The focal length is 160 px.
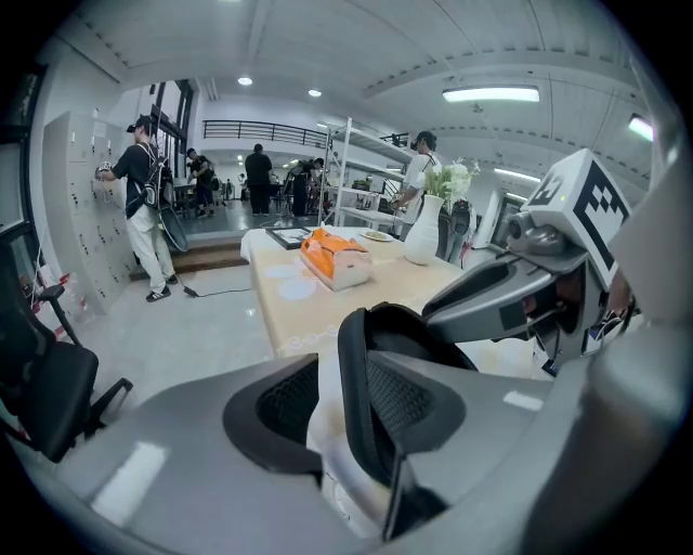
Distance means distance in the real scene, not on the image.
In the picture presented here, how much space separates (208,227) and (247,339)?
8.403 ft

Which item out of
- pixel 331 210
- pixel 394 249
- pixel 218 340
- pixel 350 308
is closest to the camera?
pixel 350 308

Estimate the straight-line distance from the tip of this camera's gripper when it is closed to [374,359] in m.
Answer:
0.018

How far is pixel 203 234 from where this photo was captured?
2022mm

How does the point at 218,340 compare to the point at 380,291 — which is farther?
the point at 218,340

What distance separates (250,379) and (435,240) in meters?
0.518

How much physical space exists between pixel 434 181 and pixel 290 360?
0.503m

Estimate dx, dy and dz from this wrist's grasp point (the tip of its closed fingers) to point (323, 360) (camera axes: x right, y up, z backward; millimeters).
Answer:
(-29, -40, -56)

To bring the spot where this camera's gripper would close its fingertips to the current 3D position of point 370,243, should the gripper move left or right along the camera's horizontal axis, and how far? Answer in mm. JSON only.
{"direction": "right", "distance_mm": 98}

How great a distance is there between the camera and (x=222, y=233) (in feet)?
7.073

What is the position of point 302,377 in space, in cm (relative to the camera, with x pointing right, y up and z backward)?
(-2.5, -6.6, -9.3)

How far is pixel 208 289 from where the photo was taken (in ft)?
4.401

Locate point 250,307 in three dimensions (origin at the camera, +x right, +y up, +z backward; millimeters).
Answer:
(-778, -276, -1268)

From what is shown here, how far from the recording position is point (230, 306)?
4.030 ft

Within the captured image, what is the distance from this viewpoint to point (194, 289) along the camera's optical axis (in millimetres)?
1287

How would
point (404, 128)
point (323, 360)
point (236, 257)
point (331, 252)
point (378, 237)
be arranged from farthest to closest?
point (404, 128) > point (236, 257) > point (378, 237) > point (331, 252) > point (323, 360)

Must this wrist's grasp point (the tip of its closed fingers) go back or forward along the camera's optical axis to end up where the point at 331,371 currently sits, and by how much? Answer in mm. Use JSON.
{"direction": "forward", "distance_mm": 46}

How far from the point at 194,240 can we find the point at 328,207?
216.8cm

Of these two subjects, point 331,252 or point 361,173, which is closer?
point 331,252

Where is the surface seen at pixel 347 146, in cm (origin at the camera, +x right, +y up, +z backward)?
(6.3, 173.7, -188.4)

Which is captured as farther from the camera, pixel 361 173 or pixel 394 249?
pixel 361 173

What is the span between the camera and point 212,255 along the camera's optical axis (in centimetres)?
180.2

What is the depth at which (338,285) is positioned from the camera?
28.3 cm

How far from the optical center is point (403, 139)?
3010 millimetres

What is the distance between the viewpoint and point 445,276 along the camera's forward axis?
42.3 cm

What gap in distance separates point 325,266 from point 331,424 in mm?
231

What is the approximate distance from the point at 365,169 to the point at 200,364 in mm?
3094
